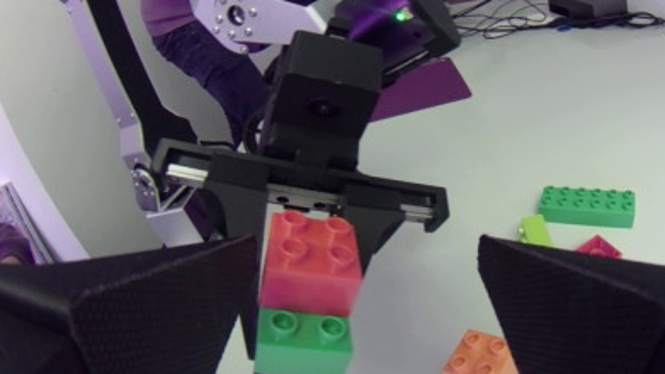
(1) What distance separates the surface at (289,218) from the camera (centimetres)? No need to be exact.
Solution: About 14 centimetres from the camera.
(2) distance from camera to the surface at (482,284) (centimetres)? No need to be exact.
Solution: It's roughly 30 centimetres from the lens.
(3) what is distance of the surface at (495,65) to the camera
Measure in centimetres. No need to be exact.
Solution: Its depth is about 68 centimetres.
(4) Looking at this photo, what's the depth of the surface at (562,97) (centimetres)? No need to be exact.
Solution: 50 centimetres, roughly.
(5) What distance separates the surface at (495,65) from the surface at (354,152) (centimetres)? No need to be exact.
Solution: The distance is about 61 centimetres.
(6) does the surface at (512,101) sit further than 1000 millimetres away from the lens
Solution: No
